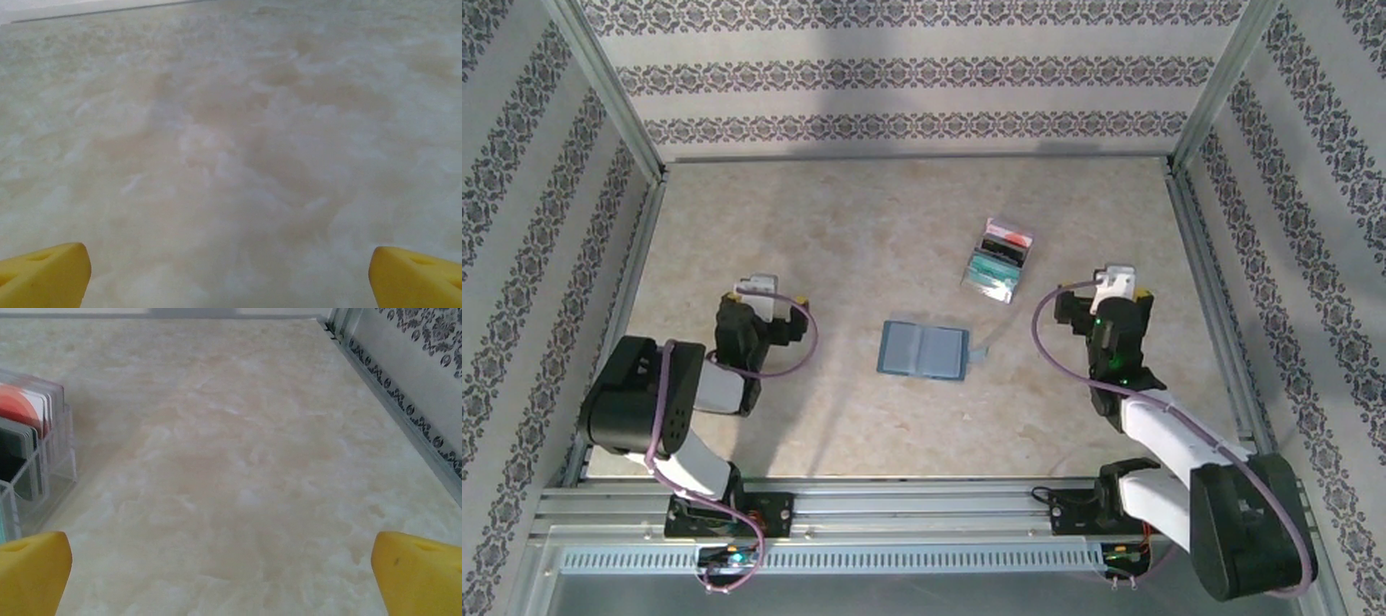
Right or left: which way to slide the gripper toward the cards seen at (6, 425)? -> Left
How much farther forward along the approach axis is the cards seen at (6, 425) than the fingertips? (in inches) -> 4.5 in
